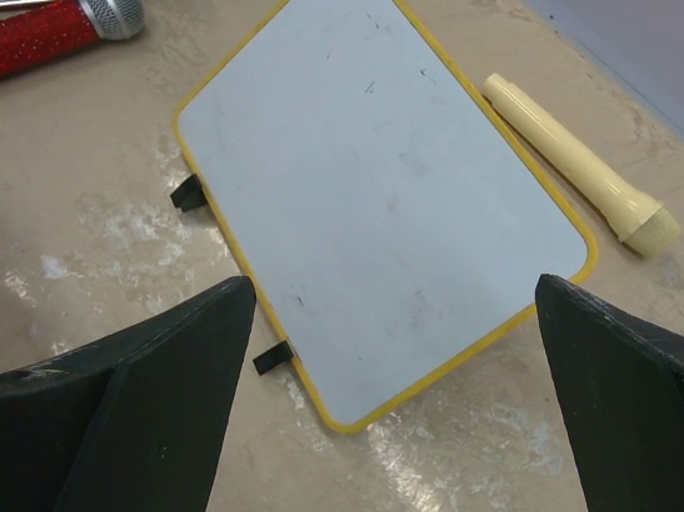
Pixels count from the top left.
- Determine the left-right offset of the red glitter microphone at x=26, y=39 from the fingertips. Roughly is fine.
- Left: 12 inches
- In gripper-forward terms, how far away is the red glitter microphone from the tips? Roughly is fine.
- 12 inches
